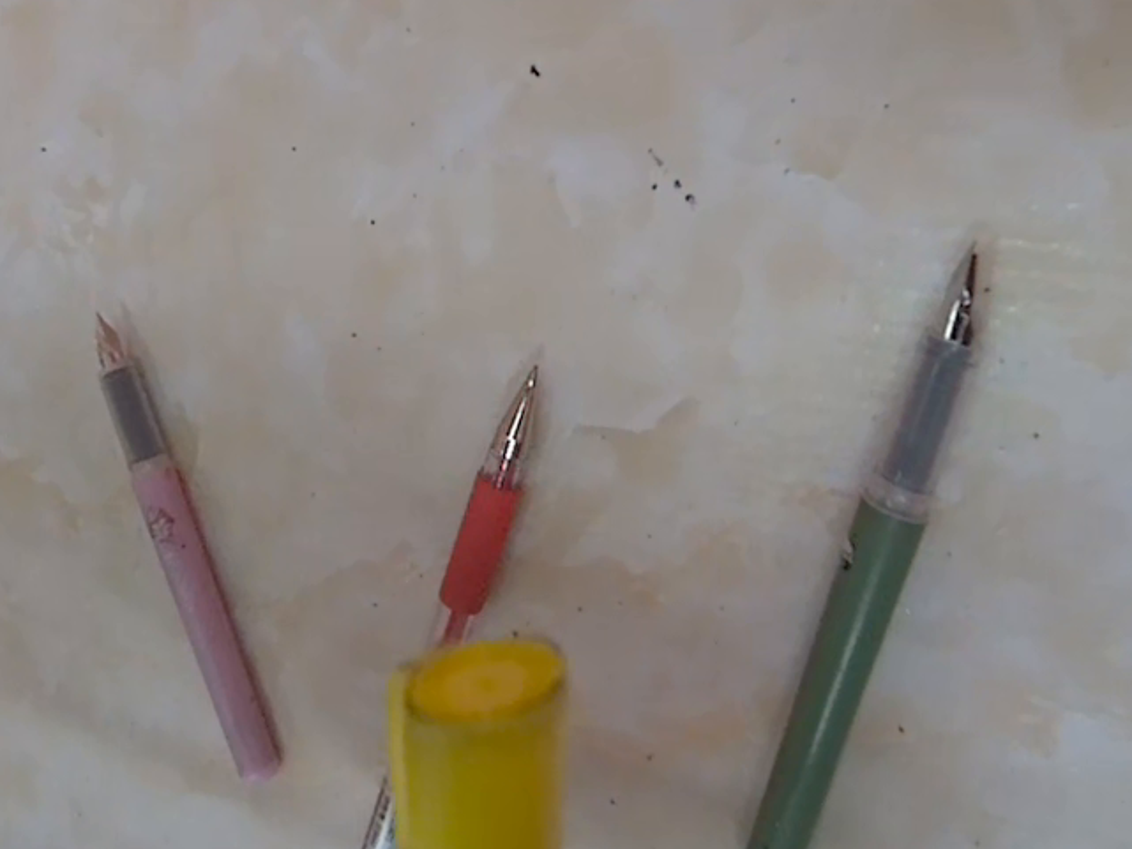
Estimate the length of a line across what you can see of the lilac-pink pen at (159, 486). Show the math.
Actual span ≈ 12.5 cm
Opposite edges: (97, 317), (266, 775)
Span in the image = √((266 − 97)² + (775 − 317)²) = 488 px
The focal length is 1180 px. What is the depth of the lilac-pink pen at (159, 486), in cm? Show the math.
Depth = focal length × actual span / span in the image = 1180 × 12.5 / 488 = 30.2 cm
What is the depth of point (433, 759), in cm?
8.1
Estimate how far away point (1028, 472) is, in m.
0.21
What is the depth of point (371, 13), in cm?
28.1
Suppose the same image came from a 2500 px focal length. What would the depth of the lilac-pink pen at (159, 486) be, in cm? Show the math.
Depth = focal length × actual span / span in the image = 2500 × 12.5 / 488 = 64.0 cm
